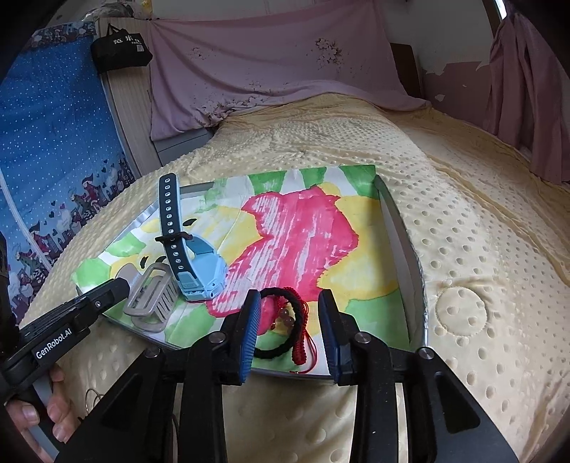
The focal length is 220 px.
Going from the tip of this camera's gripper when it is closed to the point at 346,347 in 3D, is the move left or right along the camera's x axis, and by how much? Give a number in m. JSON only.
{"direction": "right", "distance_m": 0.022}

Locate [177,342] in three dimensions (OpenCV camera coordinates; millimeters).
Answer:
(-88, 82, 147)

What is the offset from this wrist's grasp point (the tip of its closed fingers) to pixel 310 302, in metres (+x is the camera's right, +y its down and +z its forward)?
(0.017, 0.011, 0.033)

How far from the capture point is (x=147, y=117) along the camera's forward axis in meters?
1.075

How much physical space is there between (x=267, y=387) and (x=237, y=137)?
0.812 meters

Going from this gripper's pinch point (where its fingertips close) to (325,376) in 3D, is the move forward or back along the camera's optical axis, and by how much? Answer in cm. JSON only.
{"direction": "back", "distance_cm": 3.7}

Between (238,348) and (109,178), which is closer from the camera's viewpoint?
(238,348)

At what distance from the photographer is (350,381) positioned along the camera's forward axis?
6.5 cm

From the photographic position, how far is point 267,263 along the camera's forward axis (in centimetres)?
20.7

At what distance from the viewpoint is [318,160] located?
0.401 m

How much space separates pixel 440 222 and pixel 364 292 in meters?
0.135

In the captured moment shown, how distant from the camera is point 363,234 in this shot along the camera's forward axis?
21.6 cm

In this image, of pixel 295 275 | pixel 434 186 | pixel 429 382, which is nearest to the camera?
pixel 429 382

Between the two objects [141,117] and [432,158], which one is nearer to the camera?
[432,158]

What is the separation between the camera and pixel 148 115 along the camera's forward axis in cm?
108.0

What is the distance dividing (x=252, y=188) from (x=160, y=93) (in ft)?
4.645

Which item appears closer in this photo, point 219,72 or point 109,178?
point 109,178

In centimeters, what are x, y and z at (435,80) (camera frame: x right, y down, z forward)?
(97.7, -104.9, 89.0)

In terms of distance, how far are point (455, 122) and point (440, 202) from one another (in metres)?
0.931

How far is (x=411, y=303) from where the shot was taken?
12.6cm

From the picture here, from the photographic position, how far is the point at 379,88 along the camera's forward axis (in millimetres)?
1090

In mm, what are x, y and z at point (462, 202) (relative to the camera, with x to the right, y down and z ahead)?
(247, -54, 231)

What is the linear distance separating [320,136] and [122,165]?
1.038 m

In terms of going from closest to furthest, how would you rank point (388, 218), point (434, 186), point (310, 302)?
point (310, 302) < point (388, 218) < point (434, 186)

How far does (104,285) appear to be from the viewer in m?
0.121

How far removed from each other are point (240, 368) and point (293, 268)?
0.133 meters

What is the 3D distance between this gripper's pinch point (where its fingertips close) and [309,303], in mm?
38
